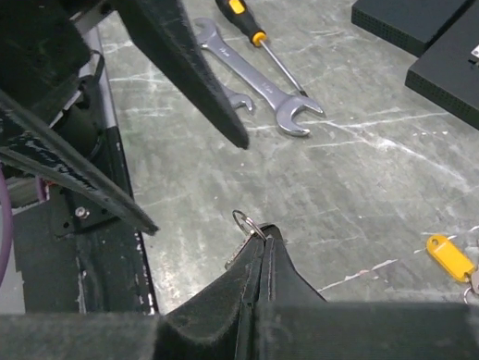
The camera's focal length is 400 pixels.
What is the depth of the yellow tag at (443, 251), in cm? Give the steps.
Actual size ≈ 4.5 cm
Endpoints: (430, 237), (468, 276)
Apparent size = √((468 − 430)² + (276 − 237)²) = 54 px
Distance = focal length × actual size ÷ apparent size = 400 × 4.5 ÷ 54 = 33.3 cm
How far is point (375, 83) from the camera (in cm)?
44.2
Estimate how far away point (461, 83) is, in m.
0.400
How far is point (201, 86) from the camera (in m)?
0.151
